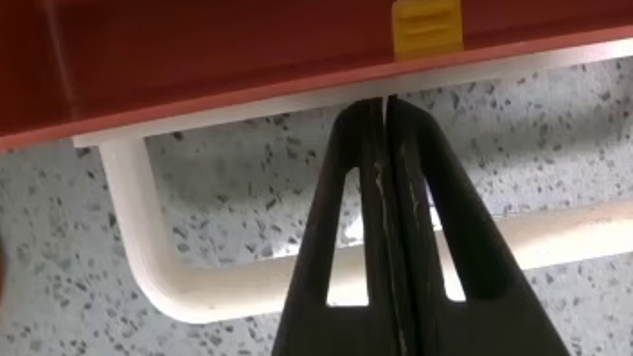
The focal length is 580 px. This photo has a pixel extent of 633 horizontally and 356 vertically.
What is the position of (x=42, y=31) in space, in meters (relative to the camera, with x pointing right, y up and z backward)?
(-0.066, 0.036, -0.141)

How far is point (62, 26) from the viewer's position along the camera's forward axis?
0.143m

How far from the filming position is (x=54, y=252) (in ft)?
0.592

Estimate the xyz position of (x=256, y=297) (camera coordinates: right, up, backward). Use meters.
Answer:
(-0.014, -0.028, -0.142)

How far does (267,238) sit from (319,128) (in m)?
0.038

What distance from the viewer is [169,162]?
0.174 m

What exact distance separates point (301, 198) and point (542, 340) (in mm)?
112

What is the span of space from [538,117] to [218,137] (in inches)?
3.77

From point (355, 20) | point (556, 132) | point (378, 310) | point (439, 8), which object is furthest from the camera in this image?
point (556, 132)

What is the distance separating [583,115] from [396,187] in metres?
0.104

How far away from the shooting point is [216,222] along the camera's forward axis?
179 mm

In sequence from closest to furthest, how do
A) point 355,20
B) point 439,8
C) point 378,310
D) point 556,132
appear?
point 378,310 < point 439,8 < point 355,20 < point 556,132

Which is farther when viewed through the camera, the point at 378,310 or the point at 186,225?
the point at 186,225

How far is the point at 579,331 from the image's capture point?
7.45 inches

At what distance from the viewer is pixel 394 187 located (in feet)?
0.316

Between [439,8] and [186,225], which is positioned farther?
[186,225]

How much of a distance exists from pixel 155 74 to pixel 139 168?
23 millimetres

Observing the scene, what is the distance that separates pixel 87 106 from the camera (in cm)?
14.1

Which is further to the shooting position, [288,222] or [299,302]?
[288,222]

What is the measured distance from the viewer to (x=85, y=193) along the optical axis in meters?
0.176

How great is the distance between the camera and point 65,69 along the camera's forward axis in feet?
0.475

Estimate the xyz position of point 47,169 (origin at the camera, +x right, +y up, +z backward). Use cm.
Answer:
(-7.9, 0.3, -17.4)
